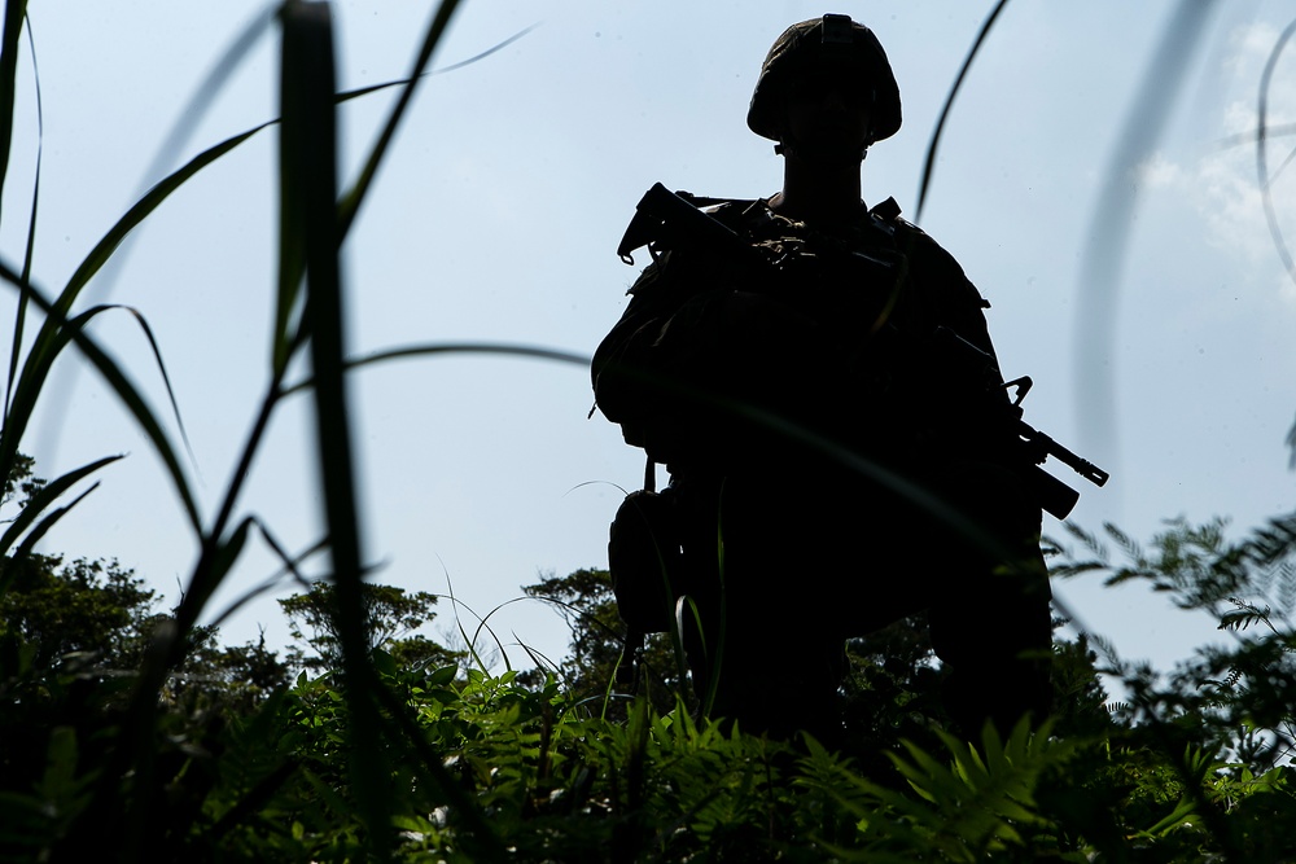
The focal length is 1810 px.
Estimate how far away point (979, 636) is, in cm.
244.5
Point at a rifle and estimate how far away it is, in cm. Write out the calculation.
Pixel: (714, 233)
Edges: (640, 202), (1103, 482)
Size in the image = √((1103 - 640)² + (482 - 202)²) = 541 px
True size ≈ 82.5 cm
Depth = focal length × true size / size in the image = 1810 × 82.5 / 541 = 276.0 cm
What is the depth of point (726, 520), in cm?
272.7
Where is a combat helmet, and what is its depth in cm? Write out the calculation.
Pixel: (819, 52)
Edges: (757, 79), (889, 65)
Size in the image = √((889 - 757)² + (79 - 65)²) = 133 px
True size ≈ 21.9 cm
Depth = focal length × true size / size in the image = 1810 × 21.9 / 133 = 298.0 cm
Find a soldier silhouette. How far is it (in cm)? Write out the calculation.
Pixel: (826, 424)
Edges: (774, 45), (836, 735)
Size in the image = √((836 - 774)² + (735 - 45)²) = 693 px
True size ≈ 103.0 cm
Depth = focal length × true size / size in the image = 1810 × 103.0 / 693 = 269.0 cm
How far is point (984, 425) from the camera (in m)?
2.73
